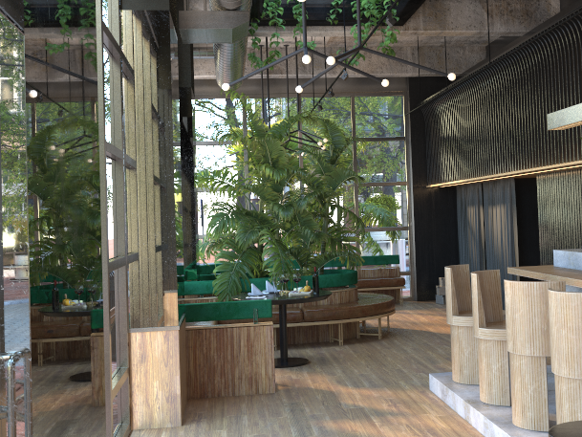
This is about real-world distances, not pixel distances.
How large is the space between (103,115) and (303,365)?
435 centimetres

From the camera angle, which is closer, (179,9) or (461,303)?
(461,303)

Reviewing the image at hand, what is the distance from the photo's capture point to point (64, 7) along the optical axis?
231 centimetres

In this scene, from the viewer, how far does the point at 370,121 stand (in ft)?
50.0

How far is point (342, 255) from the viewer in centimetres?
1132

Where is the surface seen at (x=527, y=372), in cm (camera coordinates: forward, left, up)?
(549, -155, -101)

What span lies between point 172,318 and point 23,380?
16.3 ft

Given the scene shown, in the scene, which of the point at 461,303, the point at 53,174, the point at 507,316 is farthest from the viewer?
the point at 461,303

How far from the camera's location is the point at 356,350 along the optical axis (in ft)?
32.9

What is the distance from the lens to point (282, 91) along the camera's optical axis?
15019 mm

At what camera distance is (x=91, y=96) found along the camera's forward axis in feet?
8.95

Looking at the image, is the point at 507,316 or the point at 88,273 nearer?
the point at 88,273

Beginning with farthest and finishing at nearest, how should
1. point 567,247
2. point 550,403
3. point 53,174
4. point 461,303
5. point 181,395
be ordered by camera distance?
point 567,247 > point 461,303 > point 181,395 > point 550,403 > point 53,174

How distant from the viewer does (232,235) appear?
11239mm

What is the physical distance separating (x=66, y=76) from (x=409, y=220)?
13.2m

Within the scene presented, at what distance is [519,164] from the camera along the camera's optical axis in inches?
403

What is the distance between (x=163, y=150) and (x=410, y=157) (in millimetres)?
8946

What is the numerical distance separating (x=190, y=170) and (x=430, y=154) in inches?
218

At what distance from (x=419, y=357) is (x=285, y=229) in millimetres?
2946

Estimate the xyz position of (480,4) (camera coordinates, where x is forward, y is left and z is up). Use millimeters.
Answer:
(11057, -2519, 2861)

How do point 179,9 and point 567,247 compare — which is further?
point 179,9

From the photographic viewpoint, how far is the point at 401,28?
36.0 ft

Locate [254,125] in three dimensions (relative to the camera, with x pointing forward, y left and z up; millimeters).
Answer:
(11663, 492, 1272)
